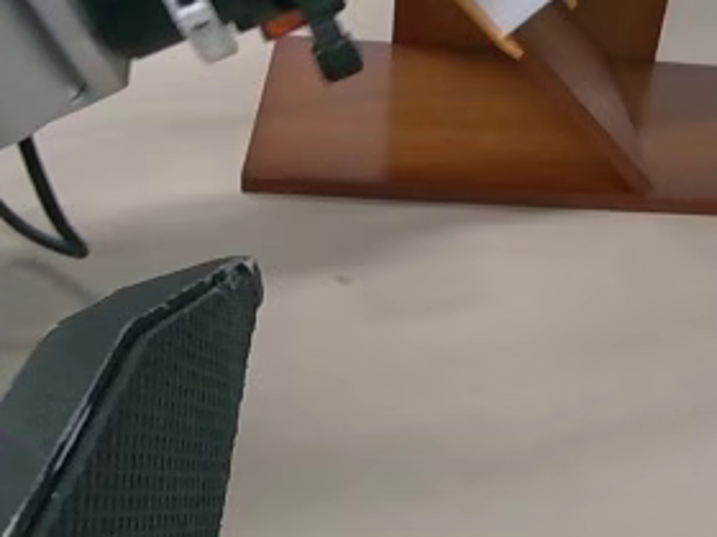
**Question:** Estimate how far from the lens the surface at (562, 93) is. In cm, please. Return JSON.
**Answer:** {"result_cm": 45.4}

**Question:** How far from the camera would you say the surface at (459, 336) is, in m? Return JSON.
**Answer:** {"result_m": 0.408}

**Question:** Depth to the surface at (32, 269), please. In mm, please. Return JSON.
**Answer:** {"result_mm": 441}

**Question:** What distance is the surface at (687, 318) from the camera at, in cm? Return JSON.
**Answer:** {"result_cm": 42.0}

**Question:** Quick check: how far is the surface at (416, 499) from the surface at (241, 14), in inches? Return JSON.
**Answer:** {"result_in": 6.7}

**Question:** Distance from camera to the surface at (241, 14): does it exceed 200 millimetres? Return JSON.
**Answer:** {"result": true}

